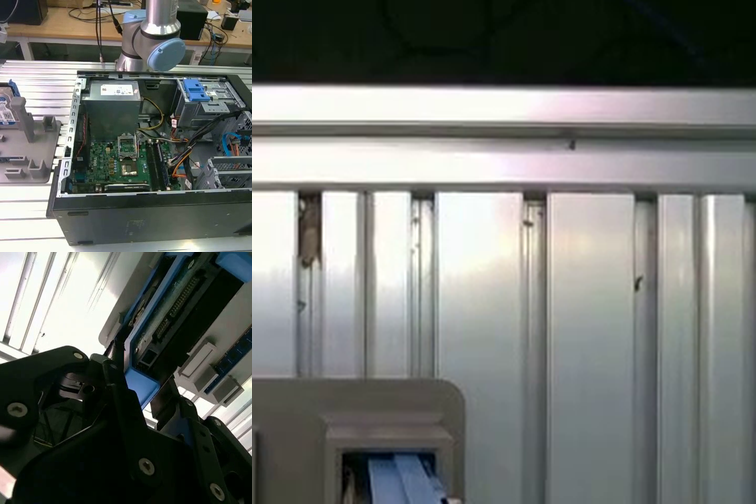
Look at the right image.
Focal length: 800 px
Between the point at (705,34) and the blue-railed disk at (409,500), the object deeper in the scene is the point at (705,34).
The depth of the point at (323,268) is 28cm.
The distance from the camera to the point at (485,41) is 114cm.
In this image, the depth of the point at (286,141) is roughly 28cm.
